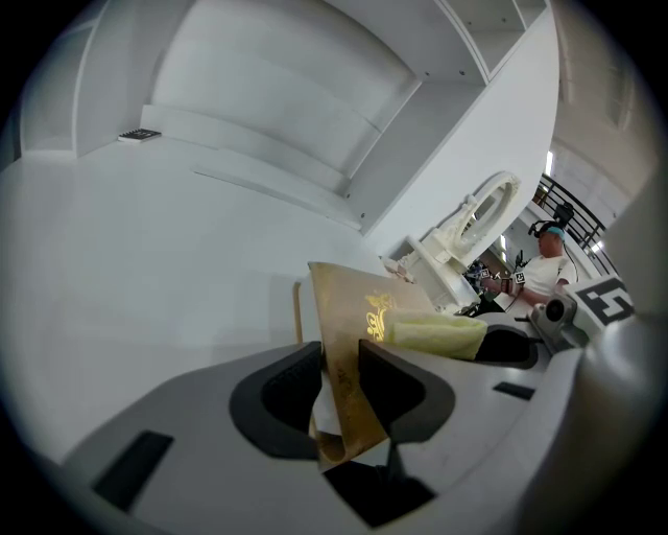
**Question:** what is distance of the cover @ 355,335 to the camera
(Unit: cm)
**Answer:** 11.8

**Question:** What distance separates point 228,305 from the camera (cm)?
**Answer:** 12.1

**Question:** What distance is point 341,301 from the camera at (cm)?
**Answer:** 13.6

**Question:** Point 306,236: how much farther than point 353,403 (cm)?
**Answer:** 17.2

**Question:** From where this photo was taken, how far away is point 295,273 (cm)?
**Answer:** 19.4

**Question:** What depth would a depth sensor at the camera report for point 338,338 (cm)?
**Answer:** 10.8

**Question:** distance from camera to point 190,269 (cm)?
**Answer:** 11.8

